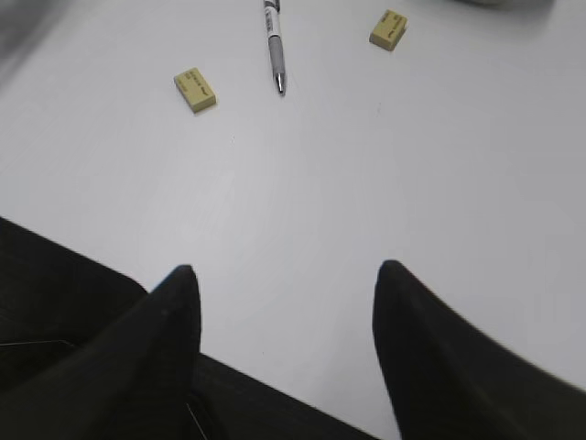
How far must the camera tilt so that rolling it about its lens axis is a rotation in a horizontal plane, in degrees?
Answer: 20 degrees
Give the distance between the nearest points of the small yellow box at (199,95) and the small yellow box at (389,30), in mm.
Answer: 148 mm
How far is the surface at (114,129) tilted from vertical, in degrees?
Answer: 90 degrees
